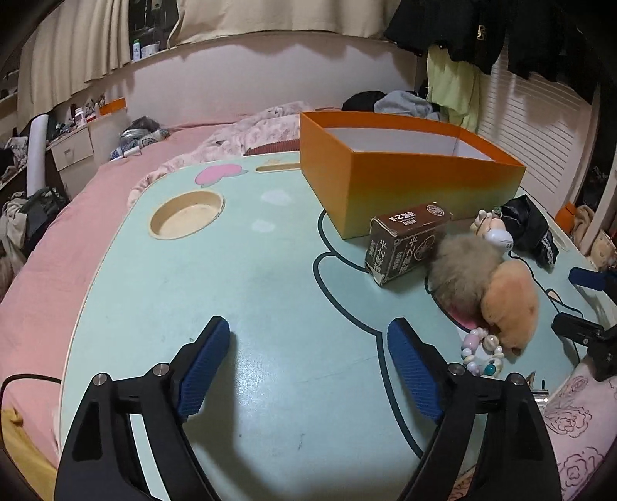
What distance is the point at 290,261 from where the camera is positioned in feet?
0.531

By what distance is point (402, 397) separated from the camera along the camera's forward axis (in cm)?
10.4

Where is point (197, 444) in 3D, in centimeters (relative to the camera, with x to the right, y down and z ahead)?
(-5.4, 8.6, 8.4)

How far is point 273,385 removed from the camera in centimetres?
10.9

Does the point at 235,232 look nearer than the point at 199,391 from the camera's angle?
No

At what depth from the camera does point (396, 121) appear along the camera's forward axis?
0.770 feet

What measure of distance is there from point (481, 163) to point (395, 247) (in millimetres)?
133

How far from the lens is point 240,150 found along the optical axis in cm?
57.1

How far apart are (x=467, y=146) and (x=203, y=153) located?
63.1 cm

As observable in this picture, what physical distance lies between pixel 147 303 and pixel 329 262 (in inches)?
5.15

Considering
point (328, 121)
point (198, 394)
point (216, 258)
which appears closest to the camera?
point (198, 394)

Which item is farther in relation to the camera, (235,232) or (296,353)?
(235,232)

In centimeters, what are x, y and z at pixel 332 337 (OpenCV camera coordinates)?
(1.3, 3.8, 12.9)

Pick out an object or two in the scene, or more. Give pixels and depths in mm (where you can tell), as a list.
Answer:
- brown carton (408, 242): 136 mm
- grey fur pompom (462, 269): 126 mm
- mint-green lap table (250, 277): 150 mm
- tan plush (509, 304): 103 mm
- rumpled blanket (250, 131): 588 mm
- bead bracelet (482, 354)

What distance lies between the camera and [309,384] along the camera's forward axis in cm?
11.1

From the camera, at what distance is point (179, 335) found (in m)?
0.121

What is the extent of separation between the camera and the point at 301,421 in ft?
0.320

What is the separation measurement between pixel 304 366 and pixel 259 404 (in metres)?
0.031
